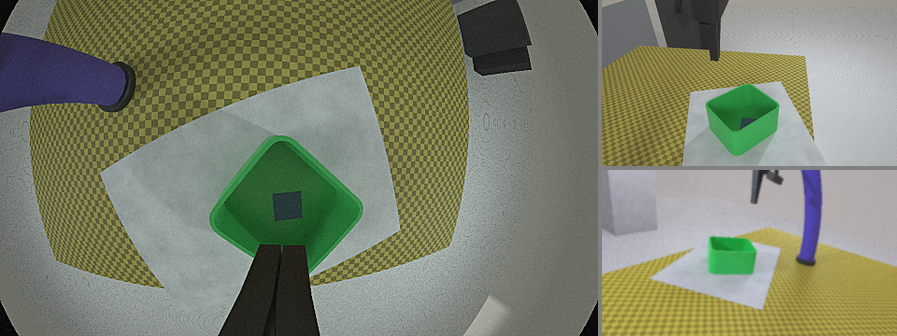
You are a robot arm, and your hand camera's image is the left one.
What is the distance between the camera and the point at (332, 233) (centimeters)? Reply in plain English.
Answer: In this image, the depth of the point at (332, 233) is roughly 29.0cm.
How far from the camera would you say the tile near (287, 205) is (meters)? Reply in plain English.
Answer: The depth of the tile near (287, 205) is 0.333m.
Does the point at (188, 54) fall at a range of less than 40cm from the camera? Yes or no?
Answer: yes
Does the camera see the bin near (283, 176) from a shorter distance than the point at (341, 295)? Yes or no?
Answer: yes
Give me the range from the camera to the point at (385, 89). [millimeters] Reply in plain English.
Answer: The estimated depth of the point at (385, 89) from the camera is 343mm.
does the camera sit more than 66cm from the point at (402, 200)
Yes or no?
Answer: no
